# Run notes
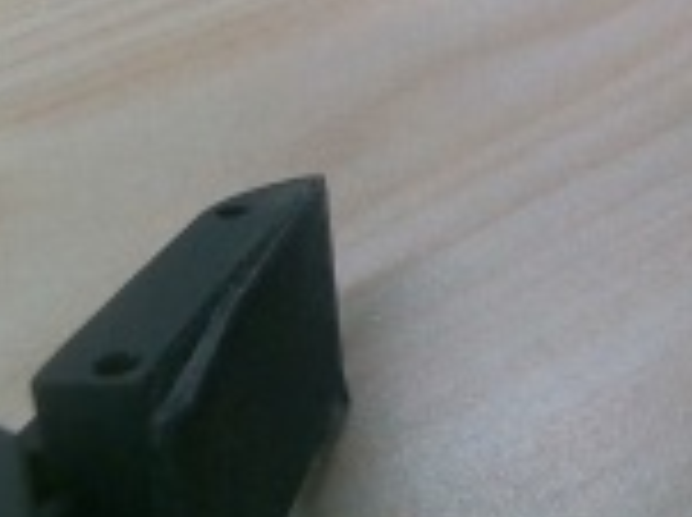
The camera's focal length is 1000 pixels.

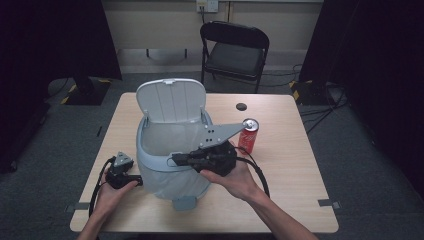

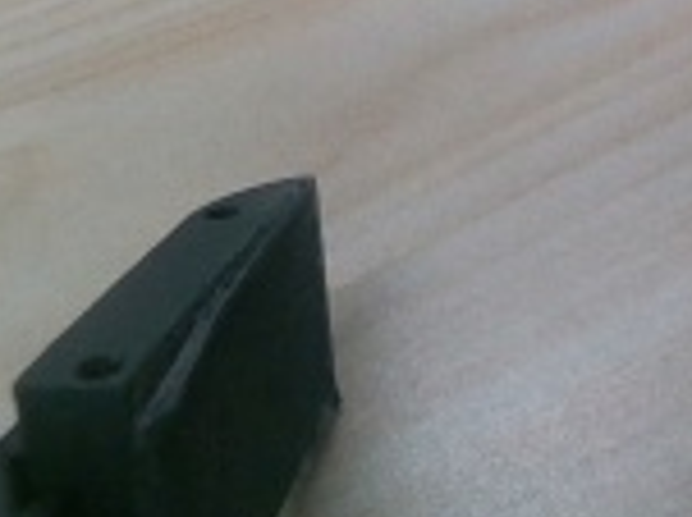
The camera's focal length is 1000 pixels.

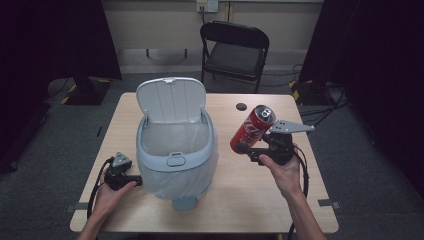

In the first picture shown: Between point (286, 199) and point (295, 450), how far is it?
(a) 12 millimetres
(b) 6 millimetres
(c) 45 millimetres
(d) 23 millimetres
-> d
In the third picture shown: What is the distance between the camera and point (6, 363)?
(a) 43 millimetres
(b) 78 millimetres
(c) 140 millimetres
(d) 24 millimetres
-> c
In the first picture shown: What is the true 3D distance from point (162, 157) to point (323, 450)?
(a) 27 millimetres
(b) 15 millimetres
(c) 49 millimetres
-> c
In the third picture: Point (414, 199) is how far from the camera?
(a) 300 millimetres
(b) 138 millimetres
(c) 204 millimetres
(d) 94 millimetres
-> b
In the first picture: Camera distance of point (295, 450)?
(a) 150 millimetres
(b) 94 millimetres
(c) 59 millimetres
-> b
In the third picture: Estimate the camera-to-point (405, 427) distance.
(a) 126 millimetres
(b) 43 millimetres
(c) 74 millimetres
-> a
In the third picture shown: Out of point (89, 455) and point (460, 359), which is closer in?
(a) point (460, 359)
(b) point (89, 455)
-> b
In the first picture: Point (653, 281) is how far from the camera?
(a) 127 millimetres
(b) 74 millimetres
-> a
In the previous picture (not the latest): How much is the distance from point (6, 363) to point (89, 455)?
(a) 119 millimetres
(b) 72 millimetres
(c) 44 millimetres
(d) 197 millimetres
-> b
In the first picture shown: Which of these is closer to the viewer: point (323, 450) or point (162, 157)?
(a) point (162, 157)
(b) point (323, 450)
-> b
